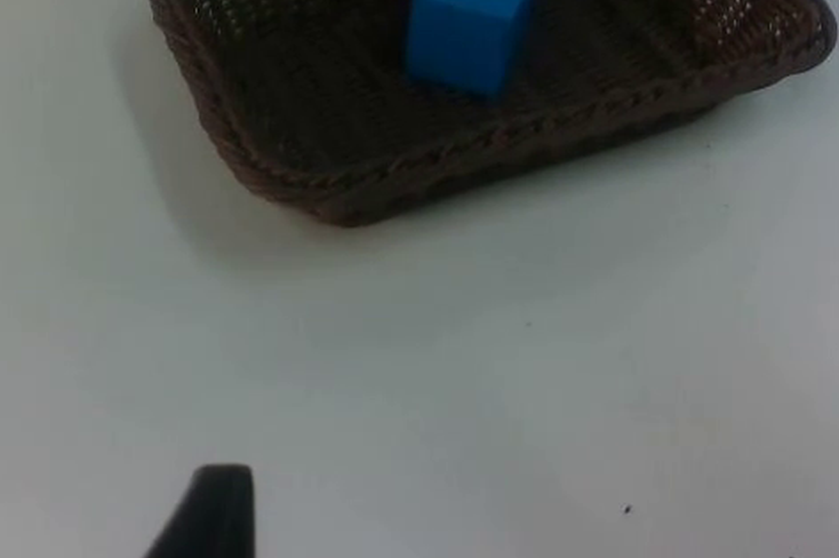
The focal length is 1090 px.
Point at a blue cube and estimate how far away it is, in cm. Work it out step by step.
Location: (473, 0)
Edge pixels: (413, 4), (522, 31)
Apparent span = sqrt((522 - 413)**2 + (31 - 4)**2) = 112 px
Physical span ~ 5.4 cm
Distance = focal length * physical span / apparent span = 1090 * 5.4 / 112 = 52.6 cm
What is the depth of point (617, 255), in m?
0.500
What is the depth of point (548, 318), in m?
0.478
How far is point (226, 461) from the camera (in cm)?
43.7
